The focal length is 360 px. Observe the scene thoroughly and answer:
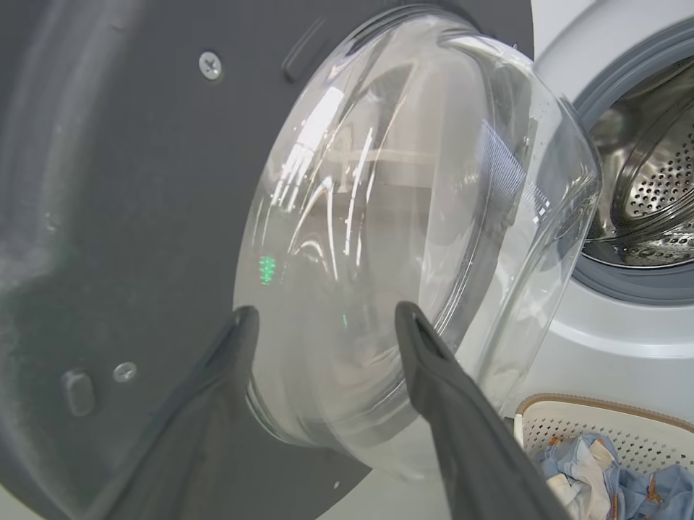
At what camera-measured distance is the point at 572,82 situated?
0.345 metres

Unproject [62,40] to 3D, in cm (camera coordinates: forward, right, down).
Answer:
(7.8, -6.6, -5.1)

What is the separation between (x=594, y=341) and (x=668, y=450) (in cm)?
18.9

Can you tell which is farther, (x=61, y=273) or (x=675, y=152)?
(x=675, y=152)

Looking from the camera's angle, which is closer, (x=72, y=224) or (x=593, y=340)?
(x=72, y=224)

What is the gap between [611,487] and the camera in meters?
0.451

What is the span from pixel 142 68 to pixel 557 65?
1.254ft

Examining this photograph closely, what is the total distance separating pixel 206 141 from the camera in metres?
0.112

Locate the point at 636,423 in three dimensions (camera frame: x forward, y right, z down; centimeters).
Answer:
(50.4, 40.3, 22.8)

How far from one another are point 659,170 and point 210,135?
77.9cm

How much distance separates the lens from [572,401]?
51.7 centimetres

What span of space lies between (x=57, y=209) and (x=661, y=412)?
2.350ft

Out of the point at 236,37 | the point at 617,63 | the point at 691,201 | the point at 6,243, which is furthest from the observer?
the point at 691,201

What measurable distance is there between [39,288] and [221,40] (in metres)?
0.086

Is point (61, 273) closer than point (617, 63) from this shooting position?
Yes

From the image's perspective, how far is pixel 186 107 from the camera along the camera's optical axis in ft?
0.338

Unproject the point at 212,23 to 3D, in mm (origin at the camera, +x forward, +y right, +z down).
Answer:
(99, -39, -68)

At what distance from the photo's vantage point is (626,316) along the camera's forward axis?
0.473 m

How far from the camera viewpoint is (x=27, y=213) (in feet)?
0.279

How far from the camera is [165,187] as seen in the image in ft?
0.354

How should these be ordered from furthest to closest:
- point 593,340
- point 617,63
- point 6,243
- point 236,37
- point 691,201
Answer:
point 691,201 > point 593,340 > point 617,63 > point 236,37 > point 6,243

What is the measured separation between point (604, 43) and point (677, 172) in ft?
1.443

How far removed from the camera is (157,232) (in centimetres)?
11.1
